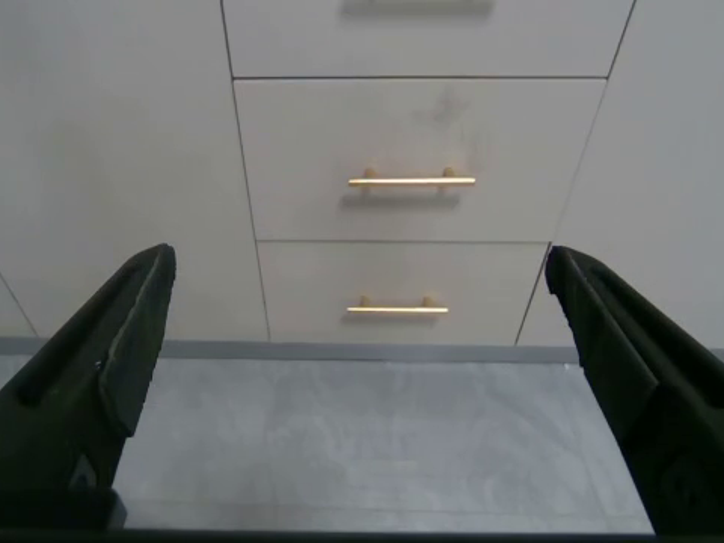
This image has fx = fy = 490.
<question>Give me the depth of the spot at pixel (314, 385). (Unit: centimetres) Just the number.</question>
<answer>86.9</answer>
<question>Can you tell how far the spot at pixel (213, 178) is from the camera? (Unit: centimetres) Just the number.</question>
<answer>65.4</answer>
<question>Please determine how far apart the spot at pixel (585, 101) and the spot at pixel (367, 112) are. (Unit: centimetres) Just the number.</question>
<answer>25.6</answer>
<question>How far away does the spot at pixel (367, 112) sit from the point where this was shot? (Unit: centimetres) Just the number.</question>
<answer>59.5</answer>
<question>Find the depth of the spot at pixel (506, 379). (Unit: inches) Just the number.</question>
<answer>35.4</answer>
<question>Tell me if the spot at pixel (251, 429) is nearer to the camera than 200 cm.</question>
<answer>yep</answer>
